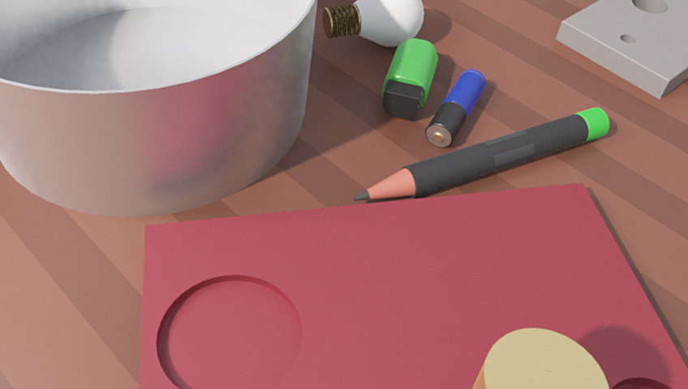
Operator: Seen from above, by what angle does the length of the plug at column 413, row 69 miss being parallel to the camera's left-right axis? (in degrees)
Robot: 74
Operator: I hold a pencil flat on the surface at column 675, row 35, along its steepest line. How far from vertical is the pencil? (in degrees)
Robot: 90
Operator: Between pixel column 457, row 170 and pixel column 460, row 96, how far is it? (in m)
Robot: 0.050
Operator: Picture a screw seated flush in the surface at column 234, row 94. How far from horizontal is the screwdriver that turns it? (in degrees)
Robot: 4
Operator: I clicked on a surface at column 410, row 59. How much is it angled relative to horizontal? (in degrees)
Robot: 1
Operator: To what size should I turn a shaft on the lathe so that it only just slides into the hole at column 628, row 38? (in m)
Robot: 0.009
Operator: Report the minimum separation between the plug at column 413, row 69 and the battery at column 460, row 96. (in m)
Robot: 0.008
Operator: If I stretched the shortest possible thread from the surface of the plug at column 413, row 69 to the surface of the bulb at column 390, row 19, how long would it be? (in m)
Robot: 0.005
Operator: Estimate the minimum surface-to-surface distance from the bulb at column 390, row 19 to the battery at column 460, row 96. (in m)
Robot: 0.037
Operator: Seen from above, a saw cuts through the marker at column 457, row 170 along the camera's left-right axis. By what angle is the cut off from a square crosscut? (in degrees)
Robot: 61
